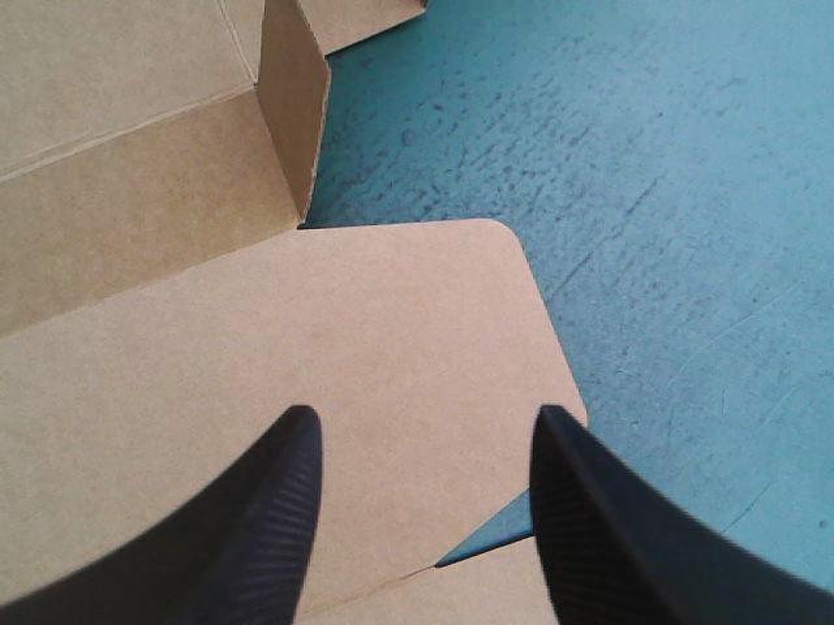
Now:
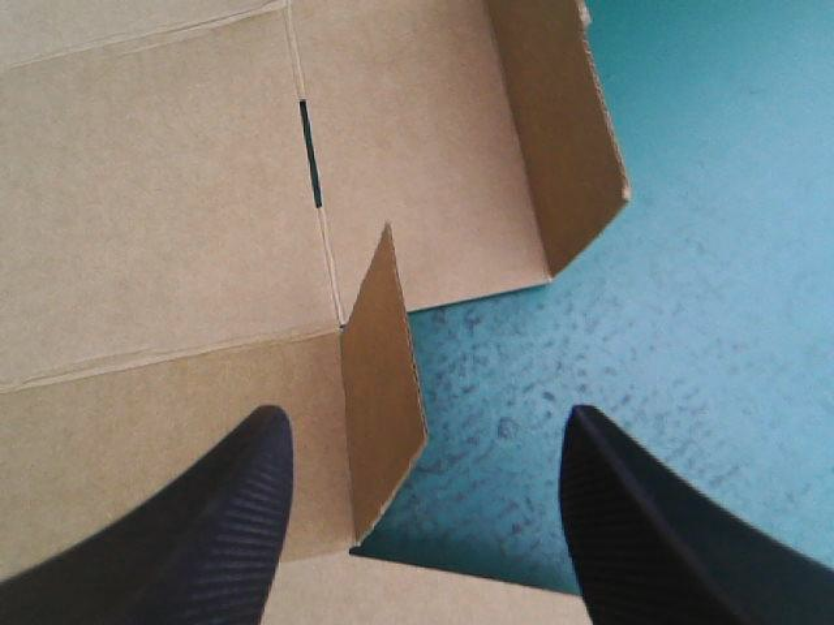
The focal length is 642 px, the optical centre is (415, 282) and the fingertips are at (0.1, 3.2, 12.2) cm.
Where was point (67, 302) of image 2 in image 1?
[4, 111]
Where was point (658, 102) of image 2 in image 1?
out of view
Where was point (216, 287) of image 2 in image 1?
[137, 72]
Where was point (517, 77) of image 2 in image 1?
out of view
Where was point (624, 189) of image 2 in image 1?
out of view
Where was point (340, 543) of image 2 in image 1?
[289, 224]
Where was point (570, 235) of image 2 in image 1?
out of view
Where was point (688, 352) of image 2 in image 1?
[541, 51]
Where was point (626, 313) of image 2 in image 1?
[488, 30]
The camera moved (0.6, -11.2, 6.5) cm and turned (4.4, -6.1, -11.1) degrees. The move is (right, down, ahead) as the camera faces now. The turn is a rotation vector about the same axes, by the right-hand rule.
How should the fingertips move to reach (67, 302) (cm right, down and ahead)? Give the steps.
In image 1: (4, 111)
Lens distortion: small
Corrected for the turn = (4, 111) rotated by (-4.4, 6.1, 11.1) degrees = (133, 107)
Disparity in y = 107 - 302 = -195 px
Pixels from centre = 107 - 282 = -175 px
Depth = (focal length * move down - pixels from centre * move ahead) / disparity = (642 * (-11.2) - (-175) * 6.5) / (-195) = (-7190.4 - (-1137.5)) / (-195) = -6052.9 / (-195) = 31.0 cm
Right of the camera ~ -16.6 cm
Down from the camera ~ 1.0 cm
From the fingertips = (right, down, depth) - fingertips = (-16.6, 1.0, 31.0) - (0.1, 3.2, 12.2) = (-16.7, -2.2, 18.8) cm
Would the fingertips close on that exact spot? no
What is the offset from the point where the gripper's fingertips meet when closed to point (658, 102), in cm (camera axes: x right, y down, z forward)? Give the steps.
In image 1: out of view, so can't triangulate
Depth by eye ~ 32.1 cm
Right of the camera ~ 12.0 cm
Down from the camera ~ -8.9 cm
From the fingertips = (right, down, depth) - fingertips = (12.0, -8.9, 32.1) - (0.1, 3.2, 12.2) = (11.9, -12.1, 19.9) cm
Would the fingertips close on that exact spot? no
